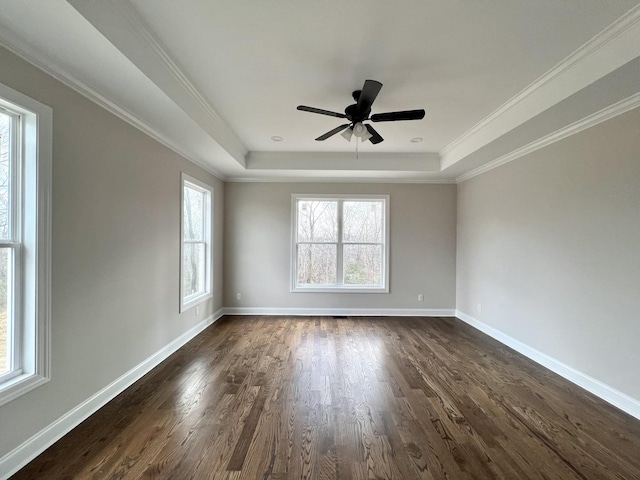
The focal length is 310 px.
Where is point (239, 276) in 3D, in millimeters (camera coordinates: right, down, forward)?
(-1445, 655, 5523)

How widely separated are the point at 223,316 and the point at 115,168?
3.37m

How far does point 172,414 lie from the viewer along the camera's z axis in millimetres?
2373

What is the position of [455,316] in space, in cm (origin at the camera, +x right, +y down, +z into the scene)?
(243, 137, 551)

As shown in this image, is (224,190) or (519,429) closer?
(519,429)

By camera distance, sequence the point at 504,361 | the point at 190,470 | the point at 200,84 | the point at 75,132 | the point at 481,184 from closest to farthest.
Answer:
the point at 190,470 < the point at 75,132 < the point at 200,84 < the point at 504,361 < the point at 481,184

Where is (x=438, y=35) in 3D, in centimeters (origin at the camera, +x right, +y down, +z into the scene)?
(79, -136, 204)

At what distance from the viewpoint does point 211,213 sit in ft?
16.0

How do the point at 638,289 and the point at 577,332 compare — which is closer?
the point at 638,289

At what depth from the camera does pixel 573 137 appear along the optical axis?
9.98 feet

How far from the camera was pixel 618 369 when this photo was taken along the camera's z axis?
2.58 metres

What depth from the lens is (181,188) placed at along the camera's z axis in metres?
3.87

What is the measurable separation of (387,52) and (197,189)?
3.26 m

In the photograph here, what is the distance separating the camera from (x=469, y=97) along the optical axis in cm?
291

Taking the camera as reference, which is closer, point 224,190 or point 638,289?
point 638,289

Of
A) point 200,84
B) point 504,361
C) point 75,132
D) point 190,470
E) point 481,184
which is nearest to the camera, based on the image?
point 190,470

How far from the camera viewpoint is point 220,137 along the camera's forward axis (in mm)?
3578

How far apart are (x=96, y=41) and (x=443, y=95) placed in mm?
2686

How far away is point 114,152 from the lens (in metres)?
2.63

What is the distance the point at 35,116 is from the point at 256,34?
1459mm

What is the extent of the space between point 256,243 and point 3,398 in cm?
396

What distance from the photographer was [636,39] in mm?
1817

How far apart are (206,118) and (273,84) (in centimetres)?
89
